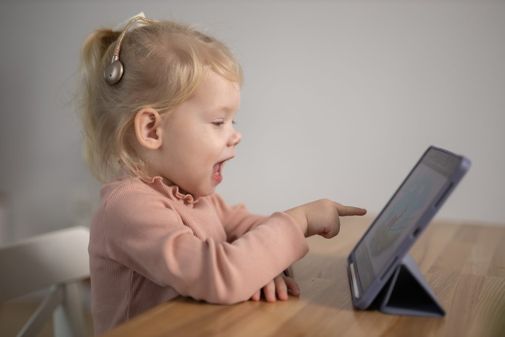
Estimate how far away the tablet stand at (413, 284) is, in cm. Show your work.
Opposite edges: (379, 310), (444, 310)
True size ≈ 7.5 cm
Size in the image = 444 - 379 = 65 px
Focal length ≈ 500 px
Distance = focal length * true size / size in the image = 500 * 7.5 / 65 = 57.7 cm
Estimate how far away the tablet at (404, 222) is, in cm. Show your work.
Opposite edges: (430, 146), (400, 315)
True size ≈ 20.4 cm
Size in the image = sqrt((430 - 400)^2 + (315 - 146)^2) = 172 px
Distance = focal length * true size / size in the image = 500 * 20.4 / 172 = 59.3 cm
